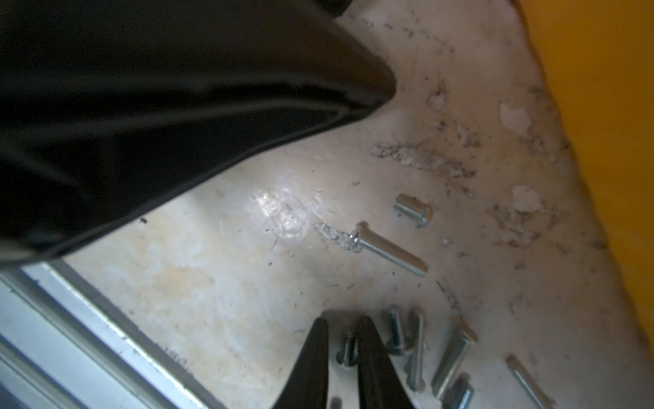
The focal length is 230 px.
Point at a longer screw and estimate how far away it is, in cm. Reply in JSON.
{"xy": [464, 338], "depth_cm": 9.1}
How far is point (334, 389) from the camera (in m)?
0.098
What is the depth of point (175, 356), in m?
0.096
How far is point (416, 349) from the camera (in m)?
0.092
